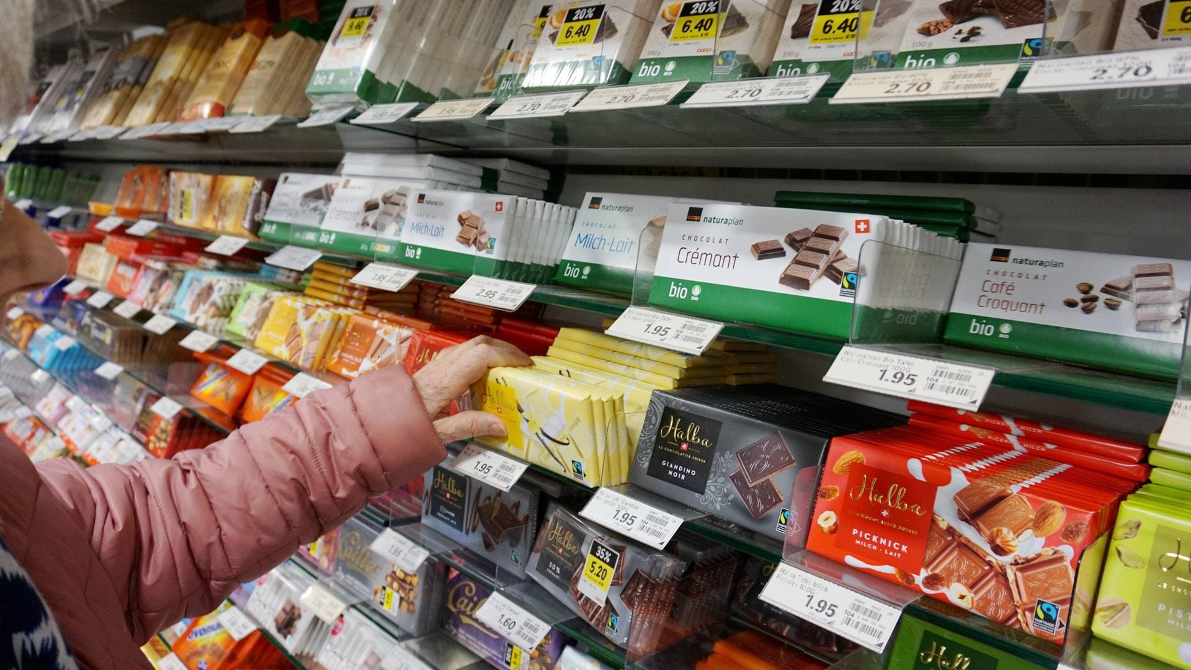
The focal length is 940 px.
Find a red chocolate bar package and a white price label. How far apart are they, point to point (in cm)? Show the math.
Red chocolate bar package: pixel (964, 521), depth ≈ 50.7 cm
White price label: pixel (925, 85), depth ≈ 49.6 cm
Offset across the image ≈ 23.5 cm
Depth offset = 50.7 - 49.6 = 1.1 cm
Straight-line distance = sqrt(offset across the image^2 + depth offset^2) = sqrt(23.5^2 + 1.1^2) = 23.5 cm
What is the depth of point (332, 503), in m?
0.692
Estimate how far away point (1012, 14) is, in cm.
51.1
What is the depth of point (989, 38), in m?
0.518
